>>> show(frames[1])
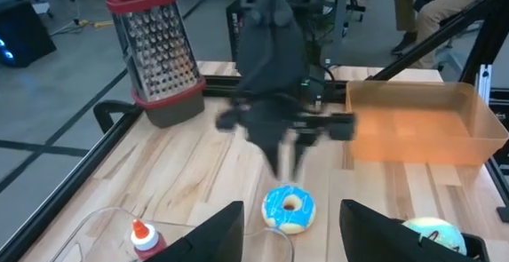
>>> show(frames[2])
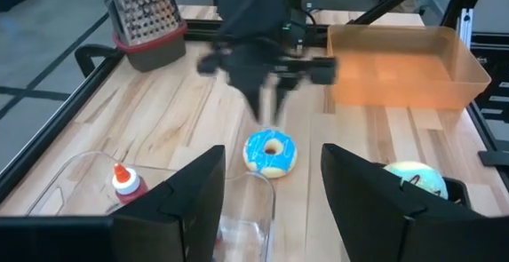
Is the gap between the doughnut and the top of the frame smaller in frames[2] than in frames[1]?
Yes.

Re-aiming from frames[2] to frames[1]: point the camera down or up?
Up.

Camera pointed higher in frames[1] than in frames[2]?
Yes.

